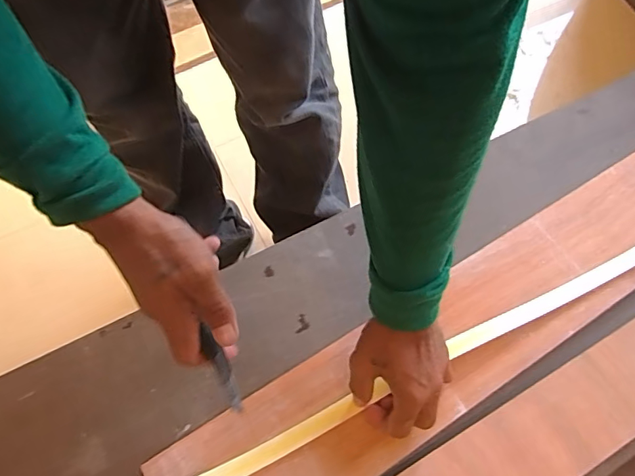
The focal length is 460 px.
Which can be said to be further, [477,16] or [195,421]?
[195,421]

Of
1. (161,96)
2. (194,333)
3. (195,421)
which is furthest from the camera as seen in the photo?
(161,96)

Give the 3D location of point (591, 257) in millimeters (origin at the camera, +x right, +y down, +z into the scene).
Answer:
(345, 24, 540)

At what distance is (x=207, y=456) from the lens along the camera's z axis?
1.574 ft

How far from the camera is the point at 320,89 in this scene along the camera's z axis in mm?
639

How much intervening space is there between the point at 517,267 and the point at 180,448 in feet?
1.44

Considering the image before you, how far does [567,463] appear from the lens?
42.3 cm

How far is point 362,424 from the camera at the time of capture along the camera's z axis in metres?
0.47

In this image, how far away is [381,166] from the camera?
311 mm

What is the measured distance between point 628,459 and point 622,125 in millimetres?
474

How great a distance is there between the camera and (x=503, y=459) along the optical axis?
441mm

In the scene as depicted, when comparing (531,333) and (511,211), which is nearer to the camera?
(531,333)

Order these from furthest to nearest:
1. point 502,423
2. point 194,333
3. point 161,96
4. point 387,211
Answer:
point 161,96 → point 502,423 → point 194,333 → point 387,211

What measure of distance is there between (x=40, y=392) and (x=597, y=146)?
788mm

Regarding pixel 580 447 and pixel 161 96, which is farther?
pixel 161 96

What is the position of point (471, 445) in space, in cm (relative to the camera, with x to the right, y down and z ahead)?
(16.5, 22.2, 45.8)

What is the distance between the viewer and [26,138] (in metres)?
0.34

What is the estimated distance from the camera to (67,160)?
1.145ft

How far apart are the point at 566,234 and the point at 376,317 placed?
0.31 meters

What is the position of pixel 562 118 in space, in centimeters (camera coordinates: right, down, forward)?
(38.2, -18.2, 69.2)

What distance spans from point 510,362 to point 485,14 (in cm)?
39.8

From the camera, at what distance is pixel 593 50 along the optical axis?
1.22 metres

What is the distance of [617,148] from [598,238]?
6.49 inches
